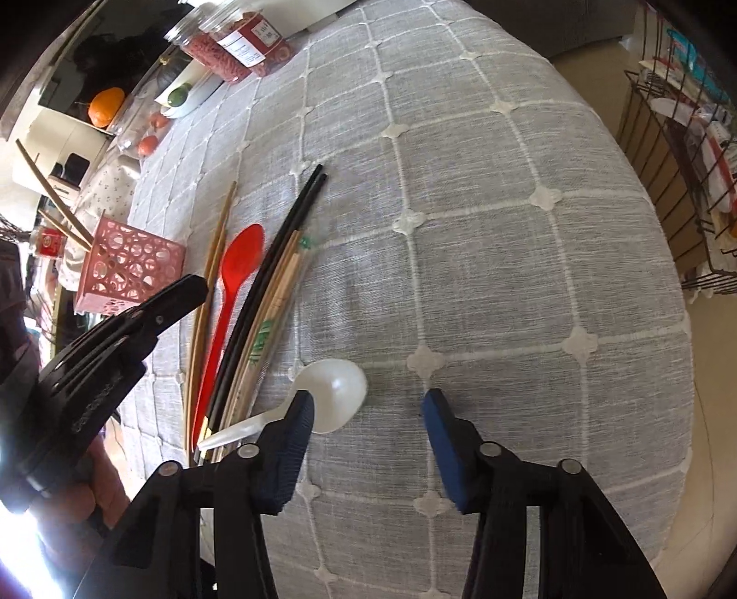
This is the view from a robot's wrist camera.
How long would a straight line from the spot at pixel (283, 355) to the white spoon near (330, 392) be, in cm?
4.8
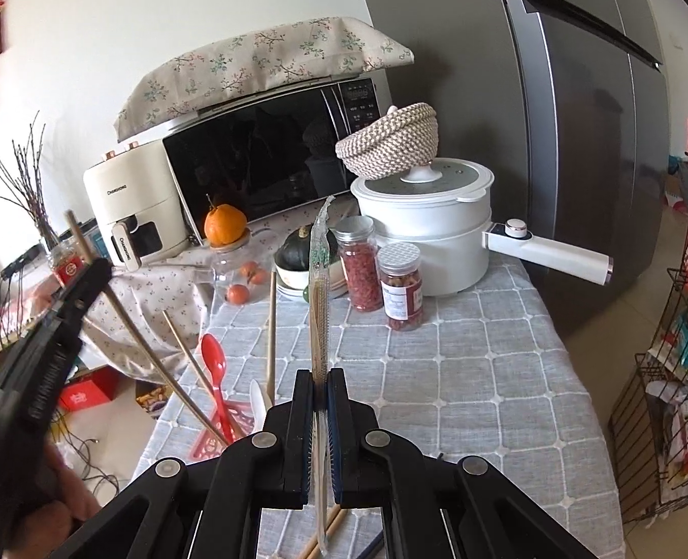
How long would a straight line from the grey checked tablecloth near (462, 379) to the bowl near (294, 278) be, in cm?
30.3
